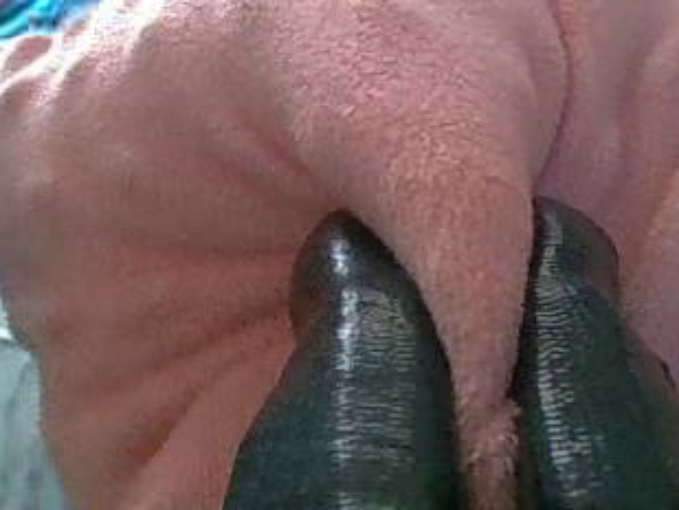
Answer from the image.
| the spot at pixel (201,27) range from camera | 11 centimeters |
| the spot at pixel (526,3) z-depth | 11 centimeters |
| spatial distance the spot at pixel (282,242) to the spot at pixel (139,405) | 3 centimeters |
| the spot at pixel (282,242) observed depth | 11 centimeters |
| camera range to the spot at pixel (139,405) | 12 centimeters |
